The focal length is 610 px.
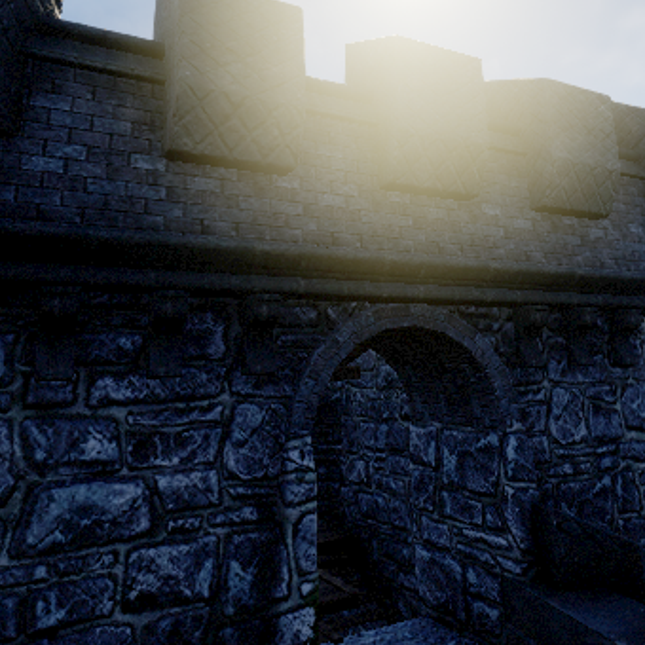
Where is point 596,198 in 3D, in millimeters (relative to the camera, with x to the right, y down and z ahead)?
(3932, -1795, 8395)

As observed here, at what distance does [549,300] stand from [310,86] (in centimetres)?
436

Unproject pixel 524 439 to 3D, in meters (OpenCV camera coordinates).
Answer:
(2.68, 1.48, 8.22)

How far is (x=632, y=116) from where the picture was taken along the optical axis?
9.64 metres

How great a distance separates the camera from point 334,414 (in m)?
15.7

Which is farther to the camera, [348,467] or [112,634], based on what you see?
[348,467]

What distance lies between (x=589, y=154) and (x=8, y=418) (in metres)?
7.68

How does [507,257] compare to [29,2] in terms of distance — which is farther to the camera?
[507,257]

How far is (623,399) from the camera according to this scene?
942 cm

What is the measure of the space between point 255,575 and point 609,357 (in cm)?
615

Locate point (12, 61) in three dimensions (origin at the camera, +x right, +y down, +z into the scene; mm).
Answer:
(-2794, -2367, 5284)

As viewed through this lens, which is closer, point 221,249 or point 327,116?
point 221,249

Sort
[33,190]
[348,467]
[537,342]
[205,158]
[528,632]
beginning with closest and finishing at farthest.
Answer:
[33,190], [205,158], [528,632], [537,342], [348,467]

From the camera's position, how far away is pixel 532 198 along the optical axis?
8210 millimetres

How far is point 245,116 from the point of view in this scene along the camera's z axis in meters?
5.93

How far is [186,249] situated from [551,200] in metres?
4.99

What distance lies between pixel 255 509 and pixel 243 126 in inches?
155

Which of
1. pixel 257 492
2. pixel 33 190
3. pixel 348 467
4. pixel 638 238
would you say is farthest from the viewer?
pixel 348 467

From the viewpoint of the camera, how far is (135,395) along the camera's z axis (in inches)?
243

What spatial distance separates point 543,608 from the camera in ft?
24.2

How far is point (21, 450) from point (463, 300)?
16.7 ft

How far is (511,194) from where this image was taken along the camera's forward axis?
8.11 m

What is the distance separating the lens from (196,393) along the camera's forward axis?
6.45 metres
